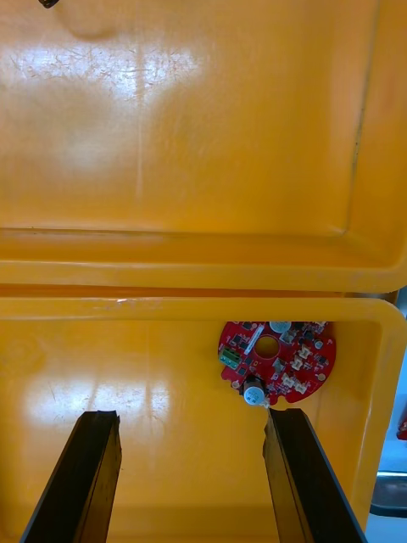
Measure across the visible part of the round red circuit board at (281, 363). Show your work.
Actual span ≈ 8.6 cm
Endpoints: (225, 363), (333, 363)
Apparent span = 333 − 225 = 108 px
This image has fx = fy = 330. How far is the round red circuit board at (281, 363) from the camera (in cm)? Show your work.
Distance = focal length × actual span ÷ apparent span = 330 × 8.6 ÷ 108 = 26.3 cm
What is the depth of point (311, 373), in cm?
26.3
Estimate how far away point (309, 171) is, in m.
0.235
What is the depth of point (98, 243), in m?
0.224
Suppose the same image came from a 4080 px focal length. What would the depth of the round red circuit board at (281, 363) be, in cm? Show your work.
Distance = focal length × actual span ÷ apparent span = 4080 × 8.6 ÷ 108 = 324.9 cm
